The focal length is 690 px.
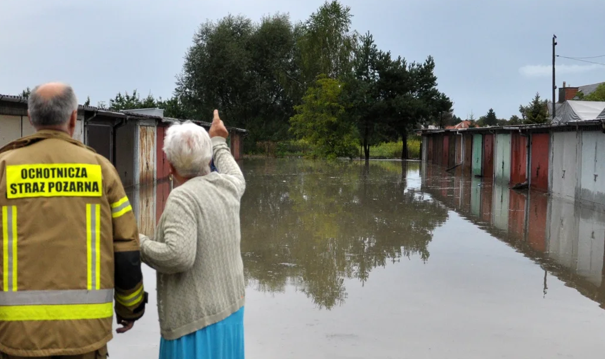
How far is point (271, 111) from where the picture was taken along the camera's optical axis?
205 feet

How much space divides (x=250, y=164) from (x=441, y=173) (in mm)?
13777

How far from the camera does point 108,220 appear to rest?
2751 millimetres

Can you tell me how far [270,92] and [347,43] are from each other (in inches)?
384

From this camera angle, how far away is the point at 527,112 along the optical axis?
175ft

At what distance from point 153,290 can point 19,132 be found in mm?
6883

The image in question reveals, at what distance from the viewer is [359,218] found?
14709mm

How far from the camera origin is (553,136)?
2124cm

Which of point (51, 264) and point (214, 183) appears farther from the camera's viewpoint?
point (214, 183)

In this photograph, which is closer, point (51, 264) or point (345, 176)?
point (51, 264)

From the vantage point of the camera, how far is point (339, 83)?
5178 cm

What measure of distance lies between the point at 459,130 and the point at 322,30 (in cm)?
2119

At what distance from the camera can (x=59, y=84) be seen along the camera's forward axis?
2840 millimetres

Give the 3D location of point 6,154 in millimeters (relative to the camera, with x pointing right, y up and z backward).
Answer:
(-1184, 99, -2740)

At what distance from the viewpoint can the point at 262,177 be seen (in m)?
28.8

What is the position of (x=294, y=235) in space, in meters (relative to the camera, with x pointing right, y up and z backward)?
(-0.15, -0.99, -12.22)

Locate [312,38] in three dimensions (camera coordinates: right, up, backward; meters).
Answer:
(0.80, 11.16, -54.45)

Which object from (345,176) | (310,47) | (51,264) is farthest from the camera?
(310,47)

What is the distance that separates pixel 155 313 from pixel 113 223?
4.31m

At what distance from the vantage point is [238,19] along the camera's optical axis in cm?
6155

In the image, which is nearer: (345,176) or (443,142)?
(345,176)

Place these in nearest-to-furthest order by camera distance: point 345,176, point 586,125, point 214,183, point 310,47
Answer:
point 214,183, point 586,125, point 345,176, point 310,47

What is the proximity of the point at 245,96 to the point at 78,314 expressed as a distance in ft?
193
